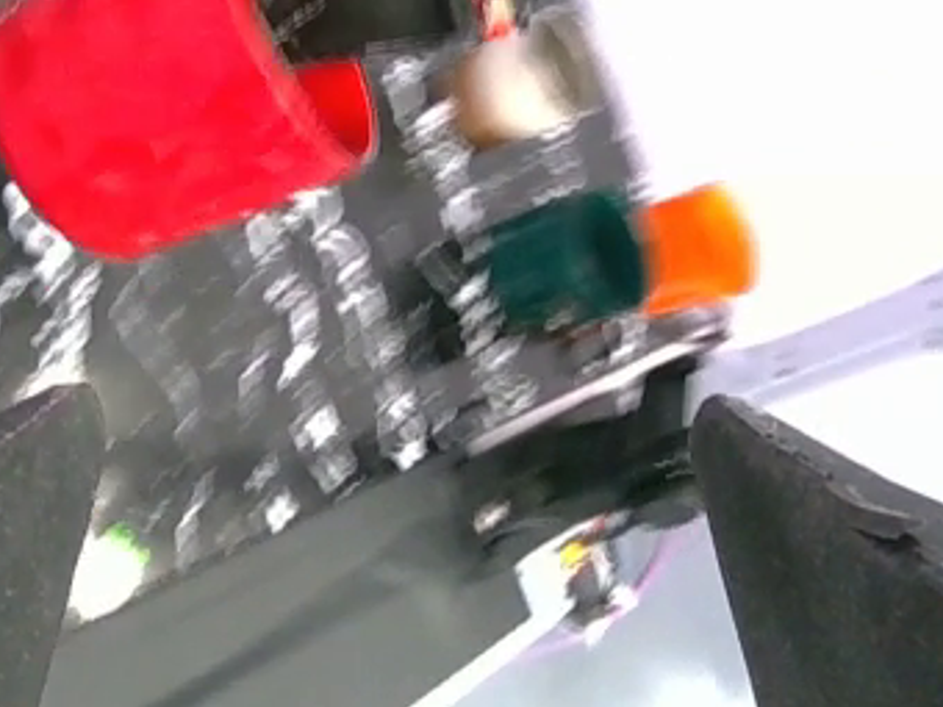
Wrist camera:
Query: If the gripper fingers can only open to 5 cm, is the green cup near (567, 267) too wide to fit between them? True or false?
Result: true
Query: Up or down: where is the red cup near (148, 117) in the image relative to the green cup near (567, 267)?
Result: up
Query: Does moving the red cup near (148, 117) to where the green cup near (567, 267) is mean moving it farther from the camera or closer to the camera?
Result: farther
Query: If the robot picked up the green cup near (567, 267), would it need to carry it left or right to reach the red cup near (148, 117)?
Result: left
